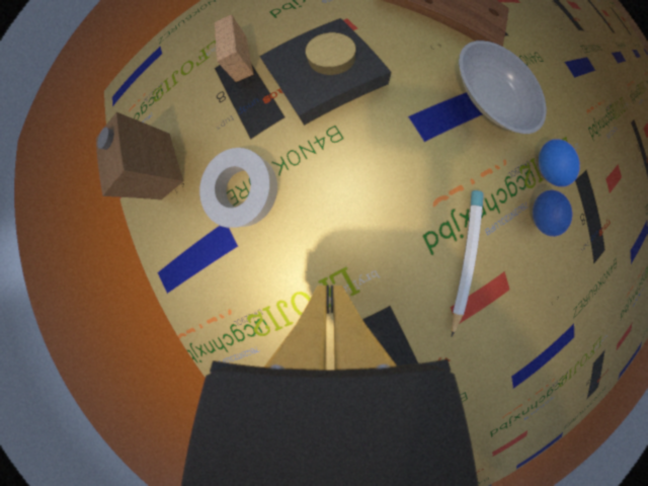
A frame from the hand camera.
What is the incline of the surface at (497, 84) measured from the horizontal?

approx. 1°

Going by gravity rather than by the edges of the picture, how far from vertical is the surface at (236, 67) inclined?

approx. 0°

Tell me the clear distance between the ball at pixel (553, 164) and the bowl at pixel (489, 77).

approx. 1.6 centimeters

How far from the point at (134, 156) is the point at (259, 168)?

approx. 10.3 centimeters

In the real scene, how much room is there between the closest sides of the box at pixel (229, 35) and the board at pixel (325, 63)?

approx. 1.3 centimeters

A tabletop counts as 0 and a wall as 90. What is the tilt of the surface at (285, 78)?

approx. 0°

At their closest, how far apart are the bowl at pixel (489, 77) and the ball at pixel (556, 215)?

approx. 4.9 centimeters

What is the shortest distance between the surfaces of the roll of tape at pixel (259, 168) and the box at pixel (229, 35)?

approx. 7.7 centimeters

